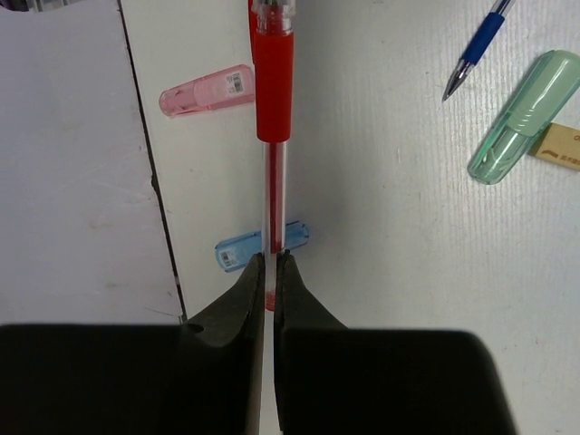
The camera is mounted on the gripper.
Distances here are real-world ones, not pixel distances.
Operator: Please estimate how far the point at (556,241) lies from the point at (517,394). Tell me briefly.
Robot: That's roughly 12.6 cm.
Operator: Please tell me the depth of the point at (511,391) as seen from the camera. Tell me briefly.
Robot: 27.3 cm.
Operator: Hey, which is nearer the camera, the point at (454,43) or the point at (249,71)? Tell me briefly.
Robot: The point at (454,43), it seems.
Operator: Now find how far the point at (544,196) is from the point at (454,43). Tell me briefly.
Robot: Around 11.6 cm.
